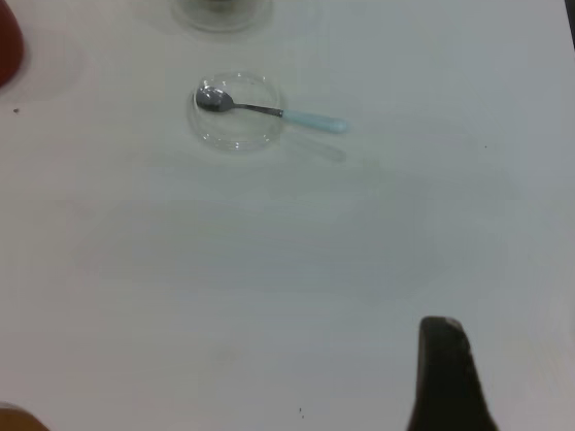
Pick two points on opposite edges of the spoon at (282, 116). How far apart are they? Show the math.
Physical span ≈ 13.6 cm
Edges: (194, 94), (343, 132)
Apparent span = √((343 − 194)² + (132 − 94)²) = 154 px
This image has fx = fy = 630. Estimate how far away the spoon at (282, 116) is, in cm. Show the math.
Depth = focal length × physical span ÷ apparent span = 630 × 13.6 ÷ 154 = 55.6 cm
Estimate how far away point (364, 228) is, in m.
0.515
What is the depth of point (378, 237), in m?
0.512
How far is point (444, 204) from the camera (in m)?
0.533
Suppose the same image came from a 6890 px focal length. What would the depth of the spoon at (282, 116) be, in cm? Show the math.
Depth = focal length × physical span ÷ apparent span = 6890 × 13.6 ÷ 154 = 608.5 cm
